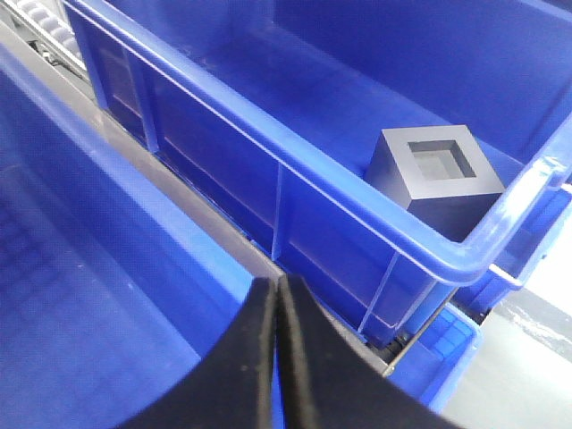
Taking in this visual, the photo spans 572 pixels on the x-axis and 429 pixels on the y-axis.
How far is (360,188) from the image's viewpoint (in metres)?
0.277

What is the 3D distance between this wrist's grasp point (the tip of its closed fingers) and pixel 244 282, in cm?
12.6

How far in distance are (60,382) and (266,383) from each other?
13.34 inches

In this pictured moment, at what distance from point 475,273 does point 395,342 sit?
0.150 m

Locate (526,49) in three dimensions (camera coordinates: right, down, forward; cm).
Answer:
(26.7, -15.4, 46.6)

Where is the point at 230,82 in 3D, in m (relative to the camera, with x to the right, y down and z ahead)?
(-0.061, -0.155, 0.603)

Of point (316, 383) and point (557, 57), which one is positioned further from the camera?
point (557, 57)

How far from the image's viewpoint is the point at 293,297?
0.101 meters

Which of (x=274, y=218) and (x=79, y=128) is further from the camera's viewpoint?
(x=274, y=218)

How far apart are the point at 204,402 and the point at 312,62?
62.8 cm

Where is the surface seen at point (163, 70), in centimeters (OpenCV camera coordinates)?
(-9.2, -10.3, 36.2)

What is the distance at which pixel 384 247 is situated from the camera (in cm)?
29.2

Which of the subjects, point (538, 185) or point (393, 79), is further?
point (393, 79)

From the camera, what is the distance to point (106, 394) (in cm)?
34.2

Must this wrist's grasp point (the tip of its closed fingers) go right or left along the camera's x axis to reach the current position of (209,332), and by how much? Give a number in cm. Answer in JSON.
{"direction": "left", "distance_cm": 4.6}

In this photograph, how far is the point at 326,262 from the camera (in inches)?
14.45

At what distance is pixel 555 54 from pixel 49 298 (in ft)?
1.778

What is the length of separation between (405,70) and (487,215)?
1.218 ft

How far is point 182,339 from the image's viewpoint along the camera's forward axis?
0.371 meters

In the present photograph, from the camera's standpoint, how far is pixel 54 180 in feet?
1.394

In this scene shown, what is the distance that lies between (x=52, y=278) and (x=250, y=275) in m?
0.244

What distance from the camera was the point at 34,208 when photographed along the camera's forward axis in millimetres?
446

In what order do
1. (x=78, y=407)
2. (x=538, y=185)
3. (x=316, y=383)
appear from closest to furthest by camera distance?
1. (x=316, y=383)
2. (x=538, y=185)
3. (x=78, y=407)

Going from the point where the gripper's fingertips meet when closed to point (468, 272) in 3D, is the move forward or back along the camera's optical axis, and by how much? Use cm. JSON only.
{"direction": "forward", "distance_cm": 12.4}

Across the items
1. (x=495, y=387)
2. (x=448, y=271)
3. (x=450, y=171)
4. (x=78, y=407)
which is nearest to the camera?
(x=448, y=271)

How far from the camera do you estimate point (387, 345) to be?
0.373m

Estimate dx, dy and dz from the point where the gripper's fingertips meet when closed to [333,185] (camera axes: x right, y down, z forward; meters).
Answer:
(0.038, -0.036, 0.162)
